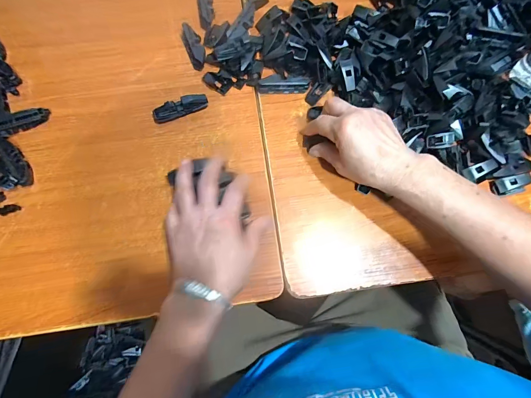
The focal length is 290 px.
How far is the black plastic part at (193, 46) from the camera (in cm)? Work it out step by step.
Endpoints: (184, 22), (202, 69)
Actual size ≈ 7.2 cm
Apparent size = √((202 - 184)² + (69 - 22)²) = 50 px
Distance from the camera = focal length · actual size / apparent size = 290 · 7.2 / 50 = 41.8 cm
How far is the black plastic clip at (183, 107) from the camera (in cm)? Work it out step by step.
Endpoints: (153, 117), (207, 97)
Actual size ≈ 7.8 cm
Apparent size = √((207 - 153)² + (117 - 97)²) = 58 px
Distance from the camera = focal length · actual size / apparent size = 290 · 7.8 / 58 = 39.0 cm
